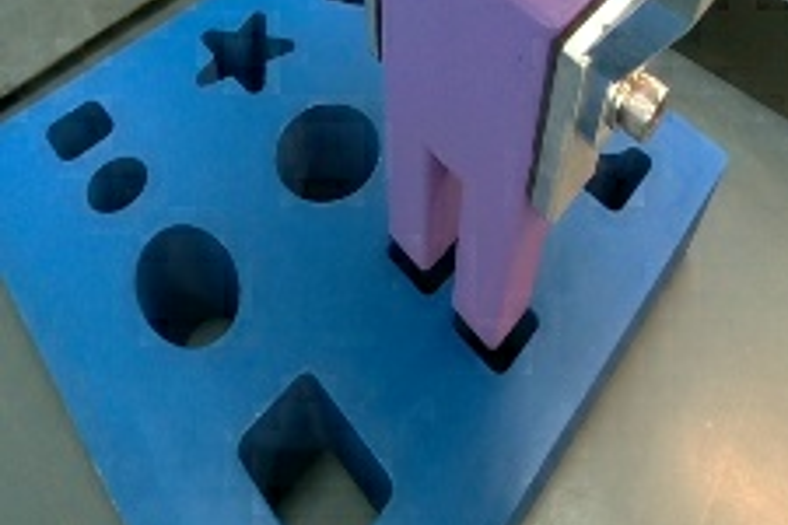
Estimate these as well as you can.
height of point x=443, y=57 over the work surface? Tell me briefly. Measured up from the work surface, point x=443, y=57 is at 124 millimetres.
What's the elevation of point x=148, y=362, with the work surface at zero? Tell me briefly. Relative to the work surface, the height of point x=148, y=362 is 49 millimetres.
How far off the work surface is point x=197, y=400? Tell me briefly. Point x=197, y=400 is 49 millimetres above the work surface.
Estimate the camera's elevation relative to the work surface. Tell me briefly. The lens's height over the work surface is 210 millimetres.
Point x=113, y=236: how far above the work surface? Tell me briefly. Measured up from the work surface, point x=113, y=236 is at 49 millimetres.
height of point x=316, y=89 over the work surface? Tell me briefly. Measured up from the work surface, point x=316, y=89 is at 49 millimetres.
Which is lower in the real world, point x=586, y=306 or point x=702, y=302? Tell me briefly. Of point x=586, y=306 and point x=702, y=302, point x=702, y=302 is lower.
